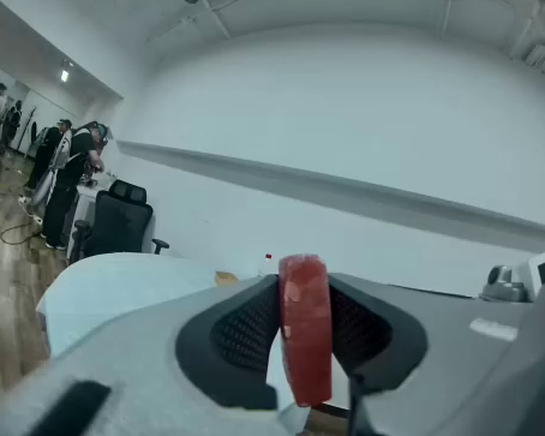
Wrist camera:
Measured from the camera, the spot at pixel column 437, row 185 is 73 centimeters away.
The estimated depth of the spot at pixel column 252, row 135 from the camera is 121 centimeters.
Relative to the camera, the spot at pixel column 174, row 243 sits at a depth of 154 centimeters.
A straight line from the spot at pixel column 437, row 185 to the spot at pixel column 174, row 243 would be 195 centimeters long.
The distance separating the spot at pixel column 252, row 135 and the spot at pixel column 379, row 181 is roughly 90 centimeters.
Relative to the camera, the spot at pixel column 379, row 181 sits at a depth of 85 centimeters.
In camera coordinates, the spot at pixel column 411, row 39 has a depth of 80 centimeters.
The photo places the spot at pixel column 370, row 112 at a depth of 91 centimeters.
